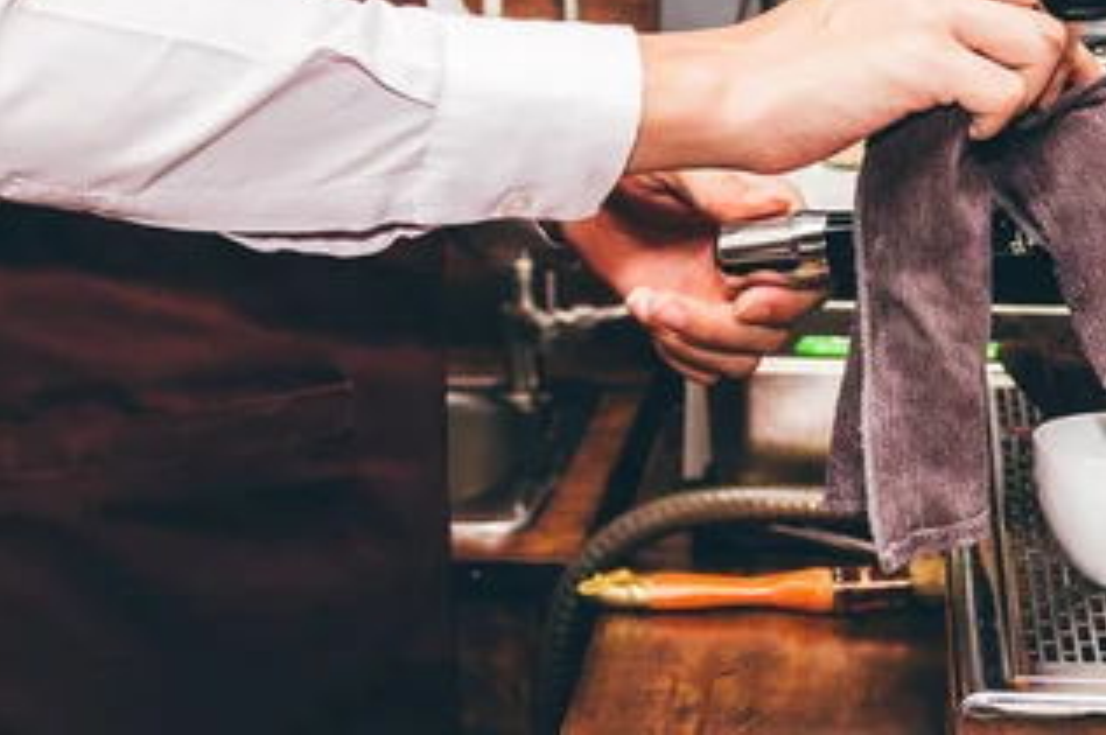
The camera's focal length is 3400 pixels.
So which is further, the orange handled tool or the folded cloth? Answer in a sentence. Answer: Between the orange handled tool and the folded cloth, the one lying at greater depth is the orange handled tool.
